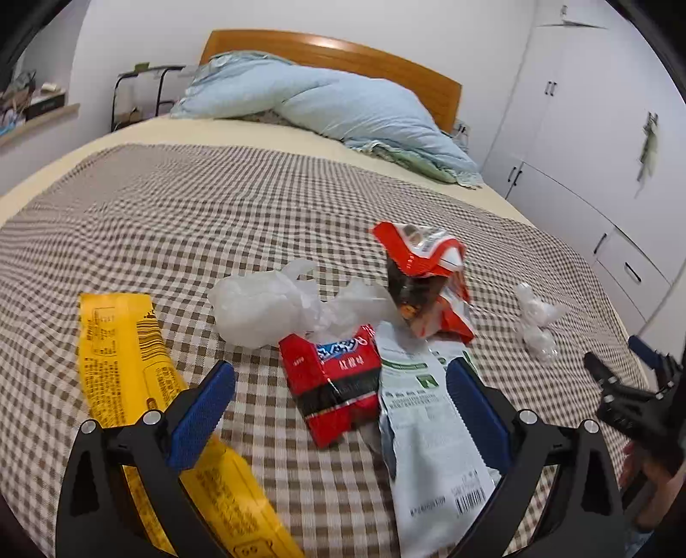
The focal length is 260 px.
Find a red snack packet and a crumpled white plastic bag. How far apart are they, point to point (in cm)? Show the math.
Red snack packet: at (335, 381), depth: about 13.9 cm
Crumpled white plastic bag: at (266, 304), depth: about 14.8 cm
Offset in the image plane: about 5.7 cm
Depth offset = 14.8 - 13.9 = 0.9 cm
Straight-line distance = sqrt(offset in the image plane^2 + depth offset^2) = sqrt(5.7^2 + 0.9^2) = 5.8 cm
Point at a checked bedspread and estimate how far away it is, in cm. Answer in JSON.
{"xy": [214, 206], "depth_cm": 30.6}
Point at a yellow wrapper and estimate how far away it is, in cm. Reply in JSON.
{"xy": [128, 365], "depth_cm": 10.8}
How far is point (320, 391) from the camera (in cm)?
13.8
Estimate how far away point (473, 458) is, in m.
0.128
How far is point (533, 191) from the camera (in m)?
1.247
